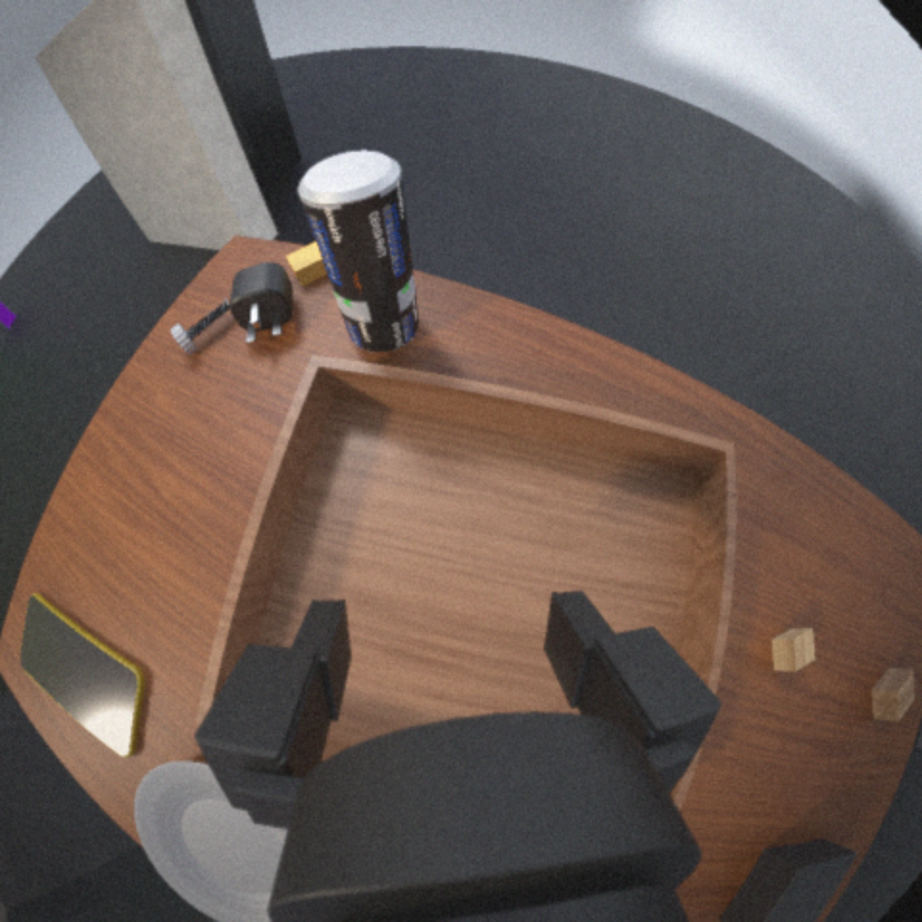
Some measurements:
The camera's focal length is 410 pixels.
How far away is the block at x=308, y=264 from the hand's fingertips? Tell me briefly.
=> About 297 mm straight-line.
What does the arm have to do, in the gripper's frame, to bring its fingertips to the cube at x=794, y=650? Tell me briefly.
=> Roughly 233 mm right, 73 mm down and 21 mm forward.
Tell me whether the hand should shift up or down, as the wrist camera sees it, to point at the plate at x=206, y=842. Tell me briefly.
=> Head down to aim at the plate at x=206, y=842.
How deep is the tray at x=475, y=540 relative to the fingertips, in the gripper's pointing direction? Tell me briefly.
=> 103 mm from the fingertips.
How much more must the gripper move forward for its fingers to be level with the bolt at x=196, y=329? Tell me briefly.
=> Roughly 192 mm ahead of the tips.
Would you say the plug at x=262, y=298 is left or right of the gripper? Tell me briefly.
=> Left, judging by the image.
